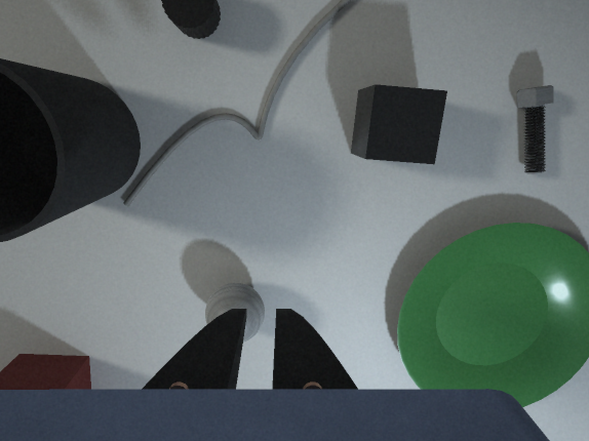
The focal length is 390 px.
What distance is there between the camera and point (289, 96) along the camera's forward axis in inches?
9.64

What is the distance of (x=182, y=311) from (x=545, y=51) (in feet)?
0.97

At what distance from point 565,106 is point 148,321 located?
0.32 meters

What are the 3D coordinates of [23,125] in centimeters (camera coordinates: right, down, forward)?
(-16.9, -5.9, 23.4)

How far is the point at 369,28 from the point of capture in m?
0.24

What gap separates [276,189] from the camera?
25.9 centimetres

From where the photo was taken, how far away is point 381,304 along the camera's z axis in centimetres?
28.6

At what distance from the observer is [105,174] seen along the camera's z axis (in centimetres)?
19.9

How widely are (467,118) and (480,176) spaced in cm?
4.1

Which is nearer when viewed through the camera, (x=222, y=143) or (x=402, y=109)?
(x=402, y=109)

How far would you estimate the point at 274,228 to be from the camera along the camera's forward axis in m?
0.27

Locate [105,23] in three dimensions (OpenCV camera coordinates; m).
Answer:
(-0.113, -0.118, 0.227)

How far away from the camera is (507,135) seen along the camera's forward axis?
261 millimetres

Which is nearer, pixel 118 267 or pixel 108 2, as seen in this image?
pixel 108 2

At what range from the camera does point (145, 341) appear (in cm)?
28.1

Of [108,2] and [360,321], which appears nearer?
[108,2]

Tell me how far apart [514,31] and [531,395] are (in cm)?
25.8
